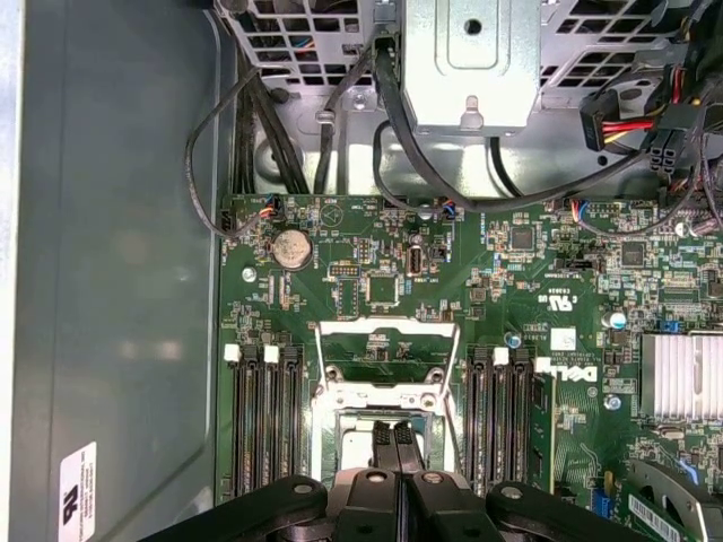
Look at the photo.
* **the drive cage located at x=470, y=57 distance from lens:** 162 millimeters
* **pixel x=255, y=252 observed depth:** 248 millimeters
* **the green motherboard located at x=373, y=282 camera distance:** 245 millimeters
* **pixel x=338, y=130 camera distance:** 261 millimeters
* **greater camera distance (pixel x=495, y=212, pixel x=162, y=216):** pixel x=495, y=212
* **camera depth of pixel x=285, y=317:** 247 millimeters
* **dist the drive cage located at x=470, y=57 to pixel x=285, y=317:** 155 millimeters
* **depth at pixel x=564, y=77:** 236 millimeters
